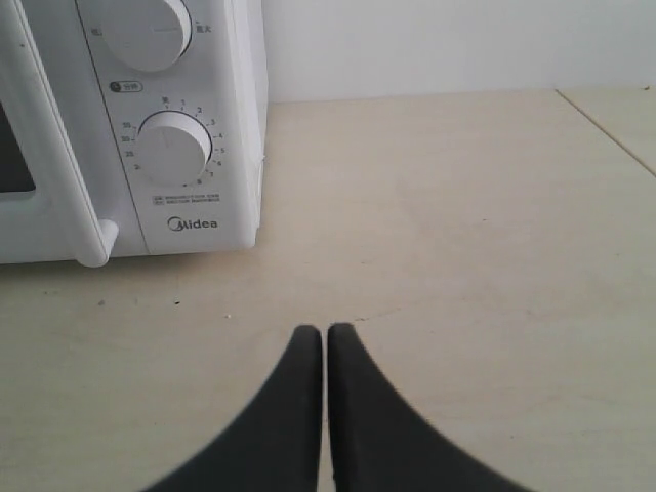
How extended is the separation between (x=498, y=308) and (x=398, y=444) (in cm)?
31.9

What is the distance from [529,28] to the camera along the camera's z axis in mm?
636

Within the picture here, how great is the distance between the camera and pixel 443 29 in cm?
63.0

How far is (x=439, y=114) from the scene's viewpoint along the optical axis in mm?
637

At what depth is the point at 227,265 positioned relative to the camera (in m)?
0.41

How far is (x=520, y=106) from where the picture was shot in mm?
652

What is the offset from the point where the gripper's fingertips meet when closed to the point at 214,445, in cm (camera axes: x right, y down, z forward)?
(-1.5, -0.2, -5.0)

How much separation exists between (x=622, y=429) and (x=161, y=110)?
33.0cm

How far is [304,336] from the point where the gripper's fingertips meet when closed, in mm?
13

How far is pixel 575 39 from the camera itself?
0.65m

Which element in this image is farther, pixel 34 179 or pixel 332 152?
pixel 332 152

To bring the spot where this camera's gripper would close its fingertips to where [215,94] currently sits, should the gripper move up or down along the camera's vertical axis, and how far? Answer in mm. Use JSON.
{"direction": "up", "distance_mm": 113}

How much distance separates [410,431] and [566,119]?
630 millimetres

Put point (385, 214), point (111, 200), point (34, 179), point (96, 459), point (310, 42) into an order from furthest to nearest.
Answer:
1. point (310, 42)
2. point (385, 214)
3. point (111, 200)
4. point (34, 179)
5. point (96, 459)

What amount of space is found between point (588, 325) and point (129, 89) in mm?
338

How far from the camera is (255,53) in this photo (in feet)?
1.50

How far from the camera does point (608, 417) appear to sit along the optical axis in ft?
0.96

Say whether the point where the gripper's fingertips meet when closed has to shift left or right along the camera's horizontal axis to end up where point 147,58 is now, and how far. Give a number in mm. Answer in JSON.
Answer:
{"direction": "left", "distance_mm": 101}

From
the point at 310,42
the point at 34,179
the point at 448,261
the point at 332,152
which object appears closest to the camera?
the point at 34,179

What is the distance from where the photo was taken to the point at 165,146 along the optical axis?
0.32 metres

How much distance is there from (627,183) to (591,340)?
227 mm

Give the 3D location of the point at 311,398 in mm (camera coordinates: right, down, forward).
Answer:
(-3, 28, 83)

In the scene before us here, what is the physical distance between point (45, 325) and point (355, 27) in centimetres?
47.1

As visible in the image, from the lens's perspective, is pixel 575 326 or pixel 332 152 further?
pixel 332 152

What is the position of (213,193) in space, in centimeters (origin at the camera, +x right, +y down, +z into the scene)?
(-8.0, -2.2, 35.7)

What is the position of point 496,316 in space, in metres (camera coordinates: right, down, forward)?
(0.120, 0.065, 0.358)
